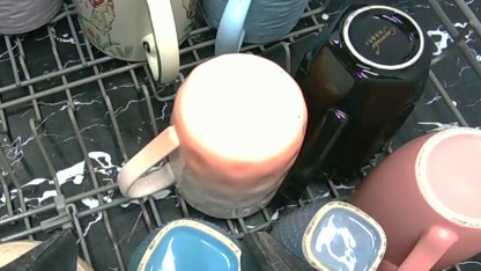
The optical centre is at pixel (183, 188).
(1) With x right, y down, z forward as the camera axes, give the position of the pink mug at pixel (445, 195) relative to the gripper's fingertips in millimetres.
Solution: [146, -13, 87]
(2) What move, in millimetres along the camera axes (x right, y down, z forward), would bring the gripper's fingertips exactly to the cup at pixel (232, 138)?
Solution: [36, -45, 112]
